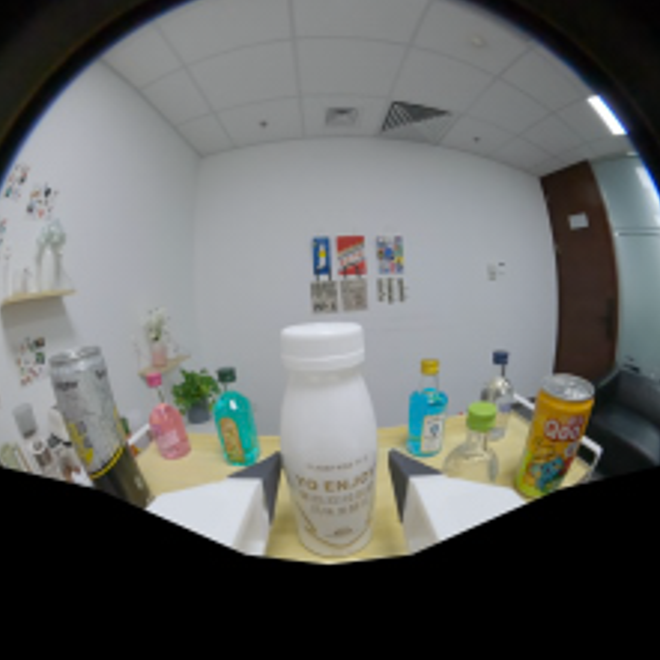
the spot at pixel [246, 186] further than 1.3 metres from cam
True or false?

true

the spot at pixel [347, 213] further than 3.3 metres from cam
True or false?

false

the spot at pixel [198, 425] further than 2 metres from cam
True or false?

false

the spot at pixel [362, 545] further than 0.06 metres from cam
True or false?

true

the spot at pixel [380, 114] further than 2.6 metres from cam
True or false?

false

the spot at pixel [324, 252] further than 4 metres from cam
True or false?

false

